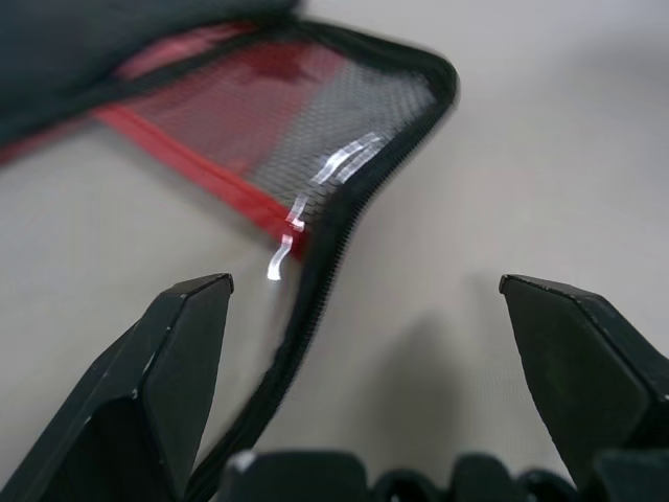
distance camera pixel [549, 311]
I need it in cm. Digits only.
8.2

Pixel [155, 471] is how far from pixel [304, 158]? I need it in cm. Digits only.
12.1

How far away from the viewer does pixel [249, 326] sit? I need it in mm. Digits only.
129

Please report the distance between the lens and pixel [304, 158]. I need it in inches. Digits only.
6.3

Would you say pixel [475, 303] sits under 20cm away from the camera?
Yes

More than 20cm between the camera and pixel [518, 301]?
No

